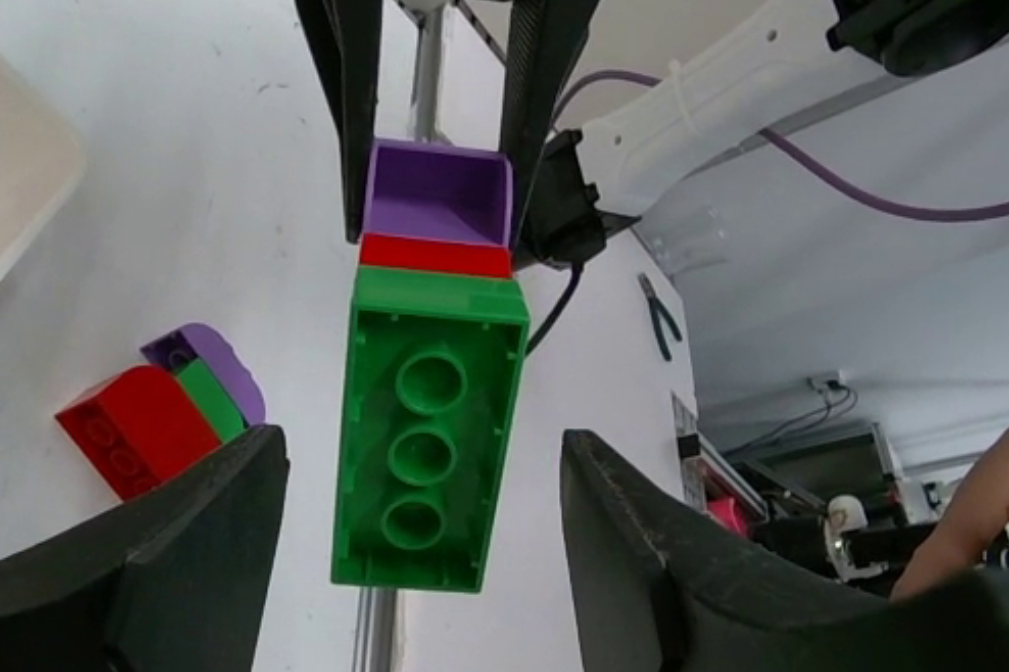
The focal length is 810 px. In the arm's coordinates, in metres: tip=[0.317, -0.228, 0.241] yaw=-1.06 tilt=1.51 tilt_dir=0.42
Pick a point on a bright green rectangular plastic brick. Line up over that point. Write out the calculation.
Bright green rectangular plastic brick: pixel (438, 342)
Where the gripper would land: (400, 451)
Offset right in the picture ≈ -0.010 m (as if seen from straight overhead; perspective puts the point's pixel right of the landing spot)
Offset up in the picture ≈ 0.013 m
Picture right, in the arm's axes = (cos(yaw), sin(yaw)) = (cos(-1.06), sin(-1.06)) = (0.489, -0.872)
Picture up, in the arm's axes = (-sin(yaw), cos(yaw)) = (0.872, 0.489)
Move = offset right * picture right + offset up * picture up = -0.010 * (0.489, -0.872) + 0.013 * (0.872, 0.489) = (0.006, 0.015) m
Goal = tip + move = (0.317, -0.228) + (0.006, 0.015) = (0.323, -0.213) m
Length of the move = sqrt(0.006^2 + 0.015^2) = 0.016 m
Lined up before moving (within 0.02 m)? 0.016 < 0.02, so yes
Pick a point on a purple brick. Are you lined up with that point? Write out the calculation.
Purple brick: pixel (434, 193)
Where the gripper would land: (400, 451)
Offset right in the picture ≈ 0.003 m
Offset up in the picture ≈ 0.067 m
Picture right, in the arm's axes = (cos(yaw), sin(yaw)) = (cos(-1.06), sin(-1.06)) = (0.489, -0.872)
Picture up, in the arm's axes = (-sin(yaw), cos(yaw)) = (0.872, 0.489)
Move = offset right * picture right + offset up * picture up = 0.003 * (0.489, -0.872) + 0.067 * (0.872, 0.489) = (0.060, 0.030) m
Goal = tip + move = (0.317, -0.228) + (0.060, 0.030) = (0.377, -0.198) m
Length of the move = sqrt(0.060^2 + 0.030^2) = 0.067 m
Lined up (within 0.02 m)? 0.067 >= 0.02, so no
